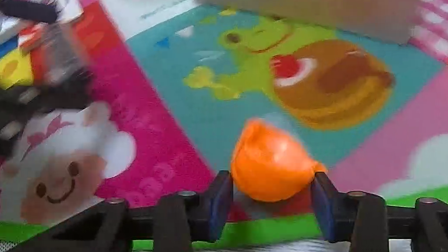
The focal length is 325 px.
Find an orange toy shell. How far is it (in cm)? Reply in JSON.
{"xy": [272, 169], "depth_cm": 12.8}
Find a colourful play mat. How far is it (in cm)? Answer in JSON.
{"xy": [353, 86], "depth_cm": 22.7}
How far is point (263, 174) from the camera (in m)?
0.129
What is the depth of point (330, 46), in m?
0.255
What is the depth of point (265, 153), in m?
0.132
